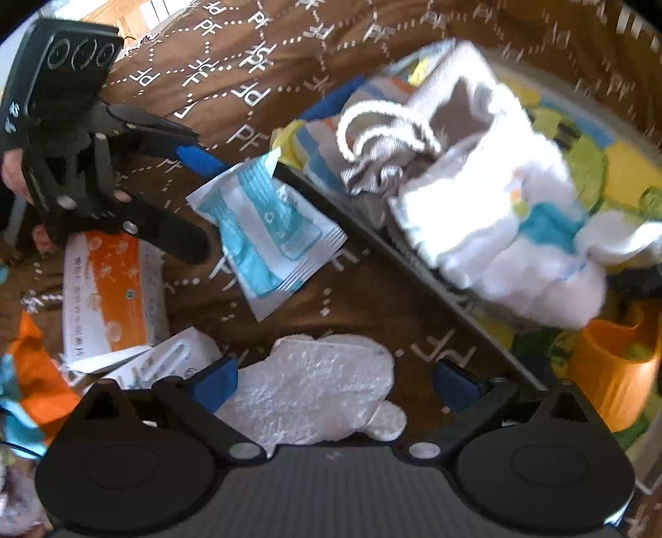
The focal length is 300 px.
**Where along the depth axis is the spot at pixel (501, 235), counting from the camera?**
The camera is 136 millimeters from the spot at pixel (501, 235).

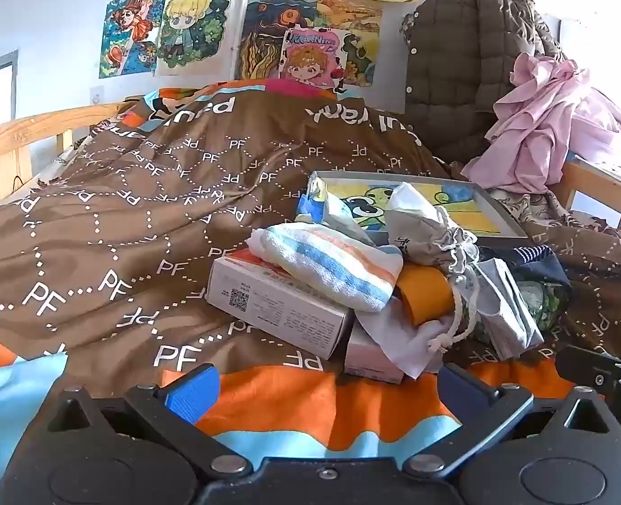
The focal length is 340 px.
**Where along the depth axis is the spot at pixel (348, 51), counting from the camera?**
The camera is 1143 millimeters from the spot at pixel (348, 51).

